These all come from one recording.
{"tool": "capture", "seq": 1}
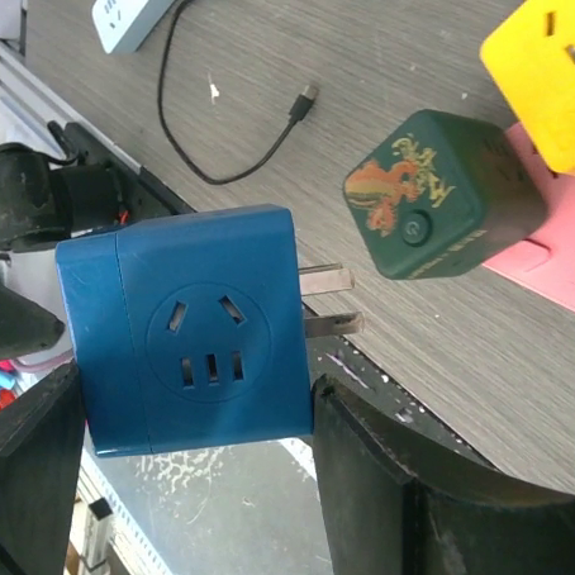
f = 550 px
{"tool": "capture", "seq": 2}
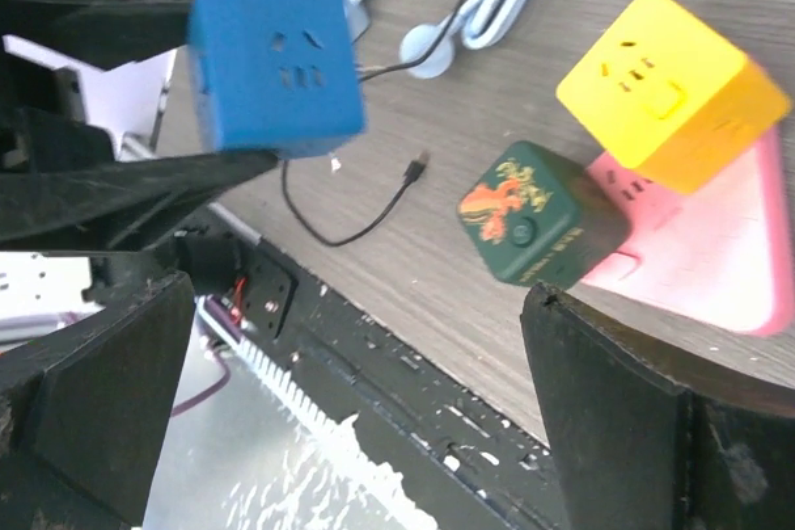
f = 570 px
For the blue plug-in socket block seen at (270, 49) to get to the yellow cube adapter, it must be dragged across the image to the right.
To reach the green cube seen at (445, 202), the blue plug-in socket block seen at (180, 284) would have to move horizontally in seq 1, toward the right.
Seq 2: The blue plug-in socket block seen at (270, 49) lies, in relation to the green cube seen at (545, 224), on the left side of it in the image.
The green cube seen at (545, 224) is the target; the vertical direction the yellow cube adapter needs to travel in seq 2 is down.
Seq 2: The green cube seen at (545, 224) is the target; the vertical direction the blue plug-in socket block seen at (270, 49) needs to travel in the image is down.
